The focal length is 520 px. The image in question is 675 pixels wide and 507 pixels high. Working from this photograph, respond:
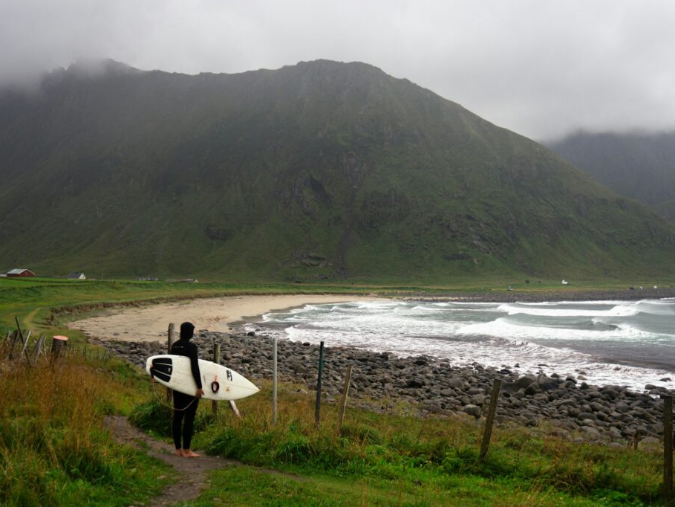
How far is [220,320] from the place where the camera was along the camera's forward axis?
53184mm

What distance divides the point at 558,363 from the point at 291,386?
1874 cm

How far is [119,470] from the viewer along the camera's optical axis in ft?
24.0

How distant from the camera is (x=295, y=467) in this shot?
892 cm

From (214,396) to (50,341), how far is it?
15573 millimetres

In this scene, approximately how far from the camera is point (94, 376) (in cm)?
1381

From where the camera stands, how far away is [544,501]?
802 centimetres

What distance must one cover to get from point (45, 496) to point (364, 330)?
40.8 metres

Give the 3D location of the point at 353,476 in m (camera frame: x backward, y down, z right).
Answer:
(-8.73, 3.76, 0.26)

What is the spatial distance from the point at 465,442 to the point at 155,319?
138ft

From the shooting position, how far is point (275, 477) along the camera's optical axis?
814 cm

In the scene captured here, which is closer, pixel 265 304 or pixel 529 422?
pixel 529 422

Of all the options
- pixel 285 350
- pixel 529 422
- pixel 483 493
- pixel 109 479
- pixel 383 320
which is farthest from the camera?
pixel 383 320

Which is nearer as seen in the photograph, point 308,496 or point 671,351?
point 308,496

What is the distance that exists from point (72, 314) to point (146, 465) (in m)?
41.6

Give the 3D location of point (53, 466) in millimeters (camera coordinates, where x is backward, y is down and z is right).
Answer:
(-6659, 2744, -3652)

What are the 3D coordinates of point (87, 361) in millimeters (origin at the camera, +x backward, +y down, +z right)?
(-16862, 3533, -8155)

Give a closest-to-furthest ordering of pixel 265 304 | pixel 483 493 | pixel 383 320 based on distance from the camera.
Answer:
1. pixel 483 493
2. pixel 383 320
3. pixel 265 304

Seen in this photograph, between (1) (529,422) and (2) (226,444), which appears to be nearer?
(2) (226,444)

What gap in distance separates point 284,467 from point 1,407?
14.6ft

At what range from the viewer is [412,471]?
30.1 ft

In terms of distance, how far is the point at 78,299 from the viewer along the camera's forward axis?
54764 mm

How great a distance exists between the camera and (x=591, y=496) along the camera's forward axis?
29.2 ft
